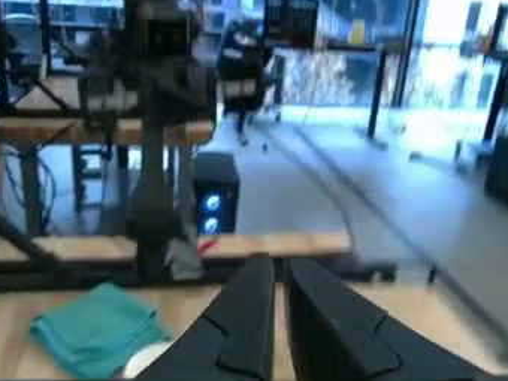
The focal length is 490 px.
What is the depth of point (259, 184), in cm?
371.5
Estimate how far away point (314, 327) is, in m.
0.084
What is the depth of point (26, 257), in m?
0.847
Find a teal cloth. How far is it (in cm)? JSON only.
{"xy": [93, 332], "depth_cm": 68.3}
